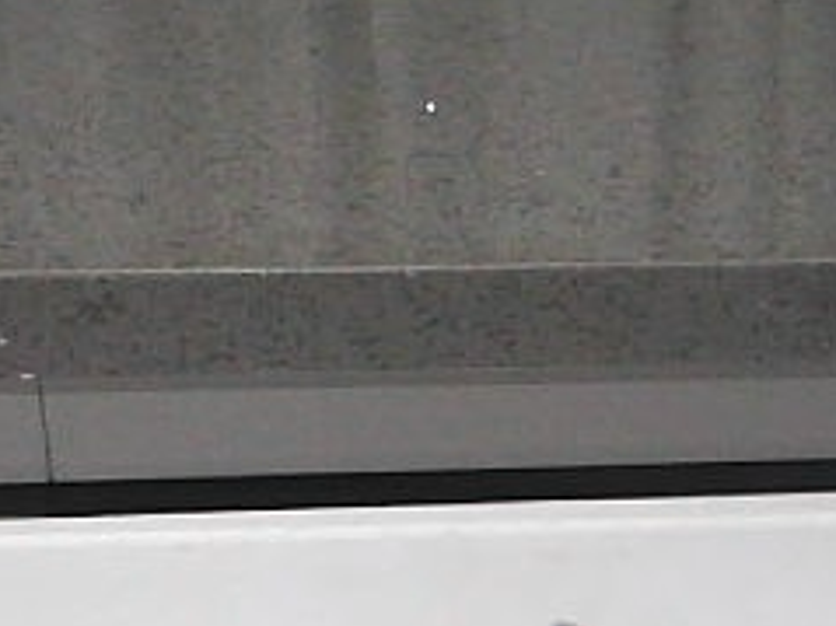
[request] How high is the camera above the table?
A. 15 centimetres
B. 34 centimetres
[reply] B
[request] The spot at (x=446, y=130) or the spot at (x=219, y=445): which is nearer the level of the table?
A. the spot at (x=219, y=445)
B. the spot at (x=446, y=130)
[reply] A
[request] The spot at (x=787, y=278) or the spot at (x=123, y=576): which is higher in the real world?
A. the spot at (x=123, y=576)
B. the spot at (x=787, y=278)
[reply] B
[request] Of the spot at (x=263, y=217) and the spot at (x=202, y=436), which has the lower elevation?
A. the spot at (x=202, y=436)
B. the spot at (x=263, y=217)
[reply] A
